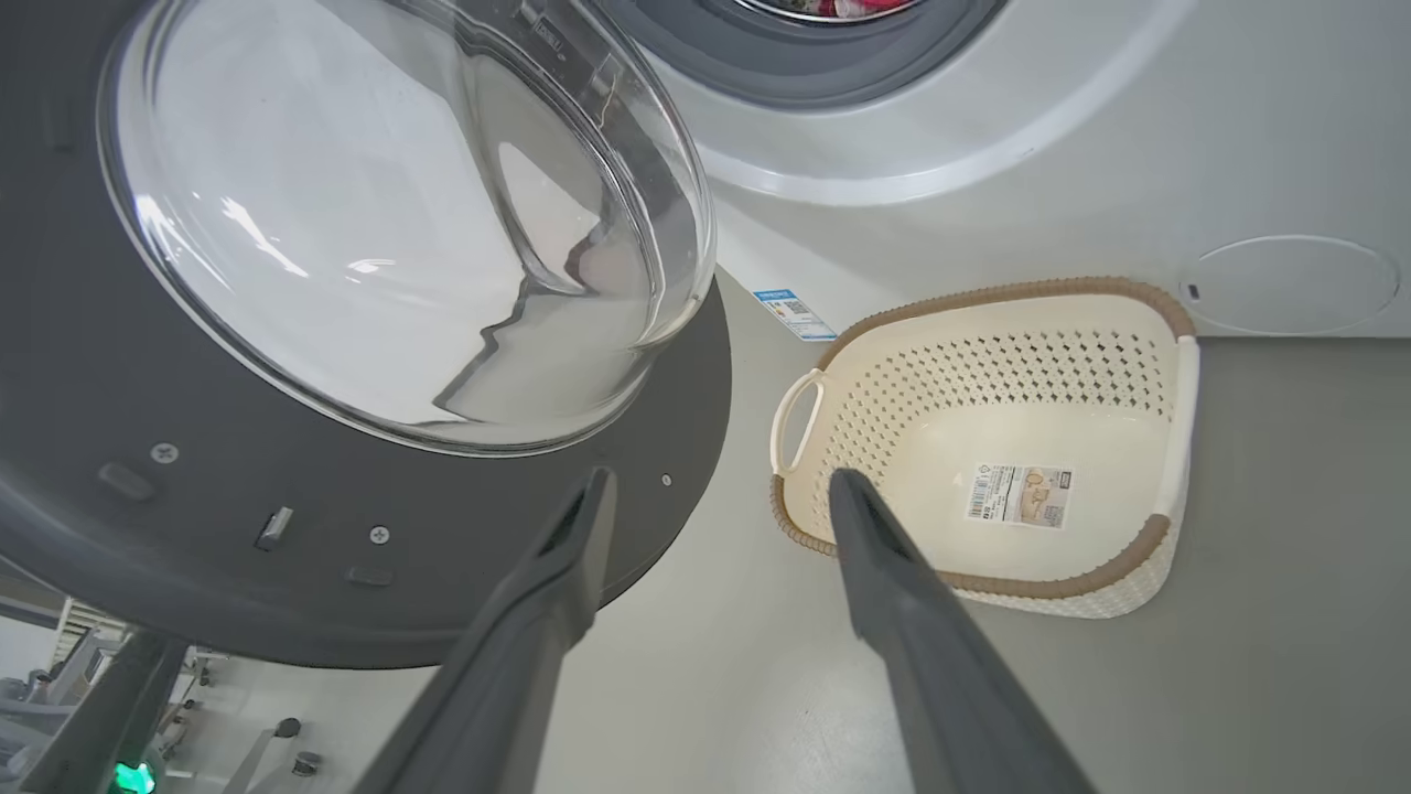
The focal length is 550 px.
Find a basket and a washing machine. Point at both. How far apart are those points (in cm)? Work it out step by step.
Basket: at (1006, 398), depth: about 49.6 cm
Washing machine: at (957, 145), depth: about 36.3 cm
Offset across the image: about 20.1 cm
Depth offset = 49.6 - 36.3 = 13.3 cm
Distance = sqrt(offset across the image^2 + depth offset^2) = sqrt(20.1^2 + 13.3^2) = 24.1 cm
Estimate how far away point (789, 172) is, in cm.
46.5
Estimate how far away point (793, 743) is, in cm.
49.0
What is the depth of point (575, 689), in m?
0.75
